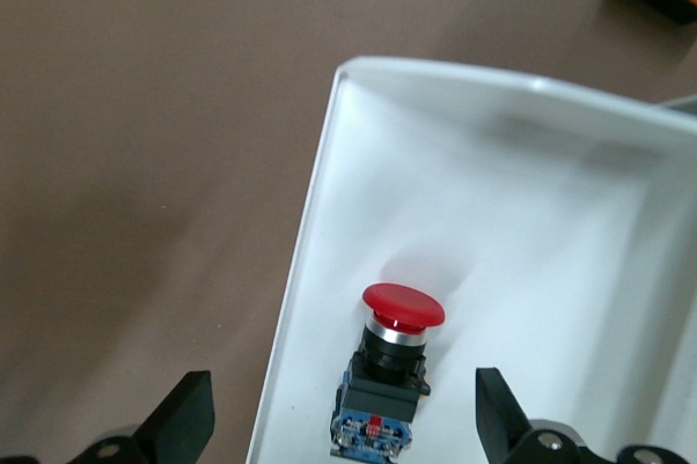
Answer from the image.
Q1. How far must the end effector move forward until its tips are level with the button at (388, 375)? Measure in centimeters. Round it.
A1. 4

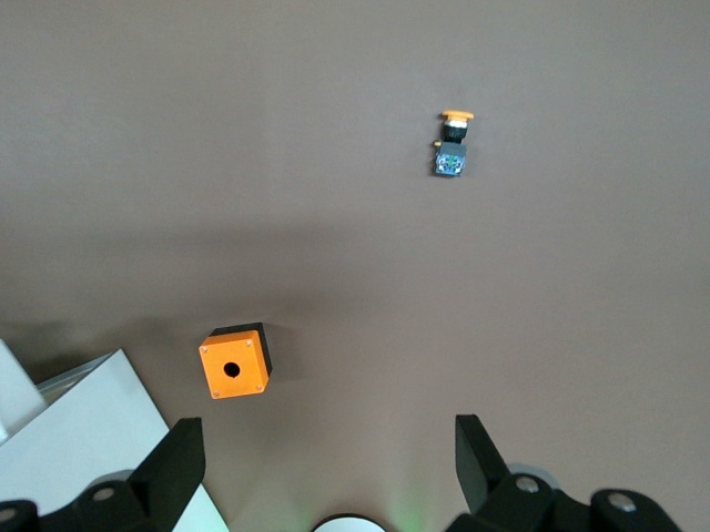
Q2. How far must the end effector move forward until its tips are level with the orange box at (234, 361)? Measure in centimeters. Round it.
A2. 39

